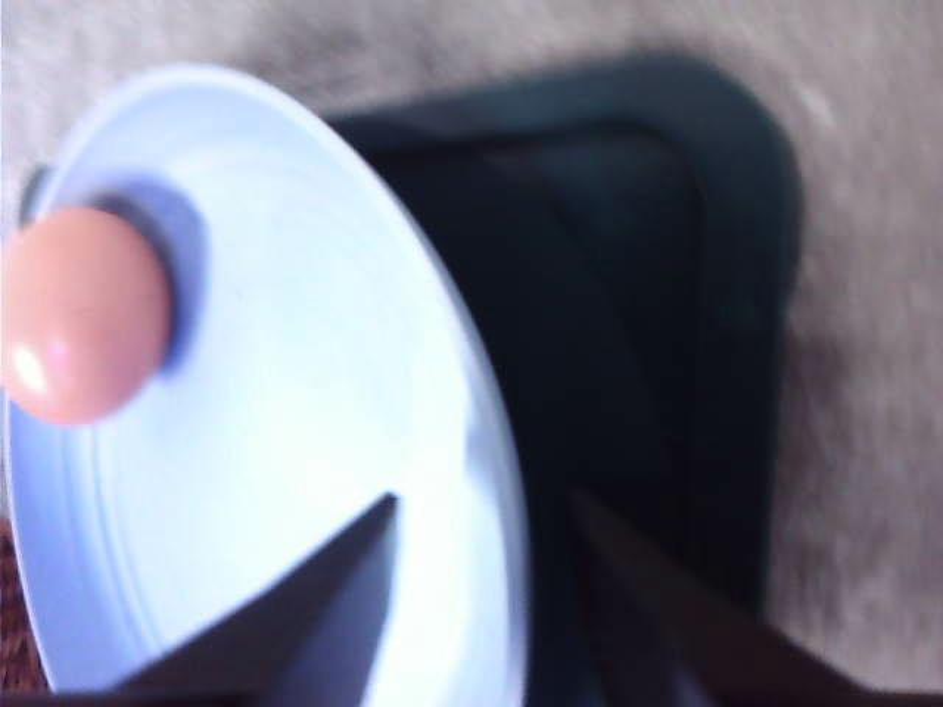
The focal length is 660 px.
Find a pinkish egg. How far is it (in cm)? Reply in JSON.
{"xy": [72, 315], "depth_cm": 15.3}
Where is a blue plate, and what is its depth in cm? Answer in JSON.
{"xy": [324, 396], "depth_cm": 14.7}
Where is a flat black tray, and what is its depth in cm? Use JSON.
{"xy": [663, 293], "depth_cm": 10.6}
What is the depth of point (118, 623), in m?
0.210
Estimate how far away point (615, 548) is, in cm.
9.8
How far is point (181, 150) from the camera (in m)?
0.150
